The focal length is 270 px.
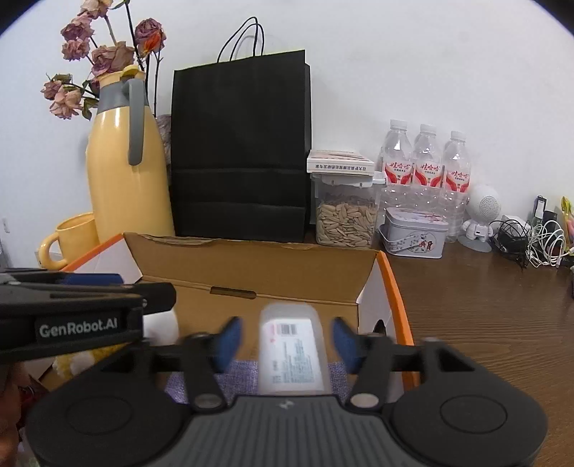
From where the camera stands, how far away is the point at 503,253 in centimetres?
42.7

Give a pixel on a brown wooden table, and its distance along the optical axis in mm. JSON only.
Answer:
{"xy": [484, 298], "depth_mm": 300}

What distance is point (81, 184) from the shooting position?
629 millimetres

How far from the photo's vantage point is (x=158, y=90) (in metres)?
0.481

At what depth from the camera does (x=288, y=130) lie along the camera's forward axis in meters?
0.385

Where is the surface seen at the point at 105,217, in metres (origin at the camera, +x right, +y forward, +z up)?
(-0.281, 0.339, 0.064)

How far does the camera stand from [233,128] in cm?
40.5

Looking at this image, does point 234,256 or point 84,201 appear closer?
point 234,256

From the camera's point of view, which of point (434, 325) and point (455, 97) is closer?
point (434, 325)

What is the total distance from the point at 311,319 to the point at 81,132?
852 mm

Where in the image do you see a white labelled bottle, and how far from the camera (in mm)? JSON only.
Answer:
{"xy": [292, 354], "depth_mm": 144}

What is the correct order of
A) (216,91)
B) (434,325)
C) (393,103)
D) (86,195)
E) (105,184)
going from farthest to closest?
(86,195)
(393,103)
(216,91)
(105,184)
(434,325)

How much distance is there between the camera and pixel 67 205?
0.674 metres

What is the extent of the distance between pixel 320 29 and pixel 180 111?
0.323m

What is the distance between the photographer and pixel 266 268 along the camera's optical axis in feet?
0.972

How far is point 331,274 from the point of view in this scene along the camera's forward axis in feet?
0.933

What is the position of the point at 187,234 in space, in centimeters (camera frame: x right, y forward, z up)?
(-19.5, 49.5, 4.9)

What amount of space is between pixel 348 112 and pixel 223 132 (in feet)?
0.801

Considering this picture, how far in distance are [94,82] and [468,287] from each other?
2.303 feet
